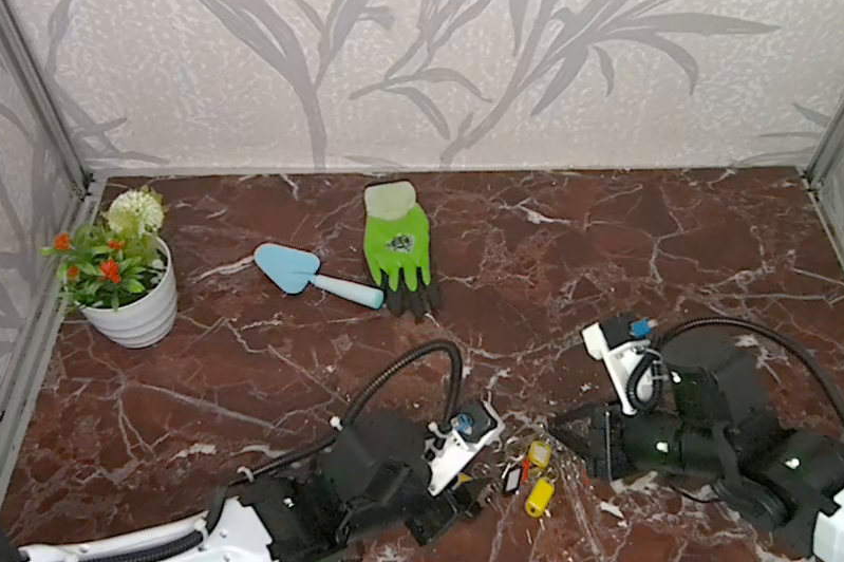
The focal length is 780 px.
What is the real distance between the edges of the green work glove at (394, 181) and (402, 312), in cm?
22.6
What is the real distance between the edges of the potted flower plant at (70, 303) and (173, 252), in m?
0.14
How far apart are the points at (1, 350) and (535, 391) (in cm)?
72.4
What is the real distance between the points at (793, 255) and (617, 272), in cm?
26.3
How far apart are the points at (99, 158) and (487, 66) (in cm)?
63.3
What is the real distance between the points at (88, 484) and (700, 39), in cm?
98.9
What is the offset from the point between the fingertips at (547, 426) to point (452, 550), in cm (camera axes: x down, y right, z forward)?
15.7, -9.2, 7.8
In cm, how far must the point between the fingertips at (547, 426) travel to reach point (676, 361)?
19.8
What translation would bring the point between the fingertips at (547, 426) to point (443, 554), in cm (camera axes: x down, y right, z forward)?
16.0, -10.3, 7.7
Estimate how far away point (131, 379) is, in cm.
100.3
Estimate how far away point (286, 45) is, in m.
1.09
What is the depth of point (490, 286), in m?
1.09
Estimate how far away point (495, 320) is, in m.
1.06
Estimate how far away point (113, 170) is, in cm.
125.7
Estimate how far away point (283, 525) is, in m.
0.60
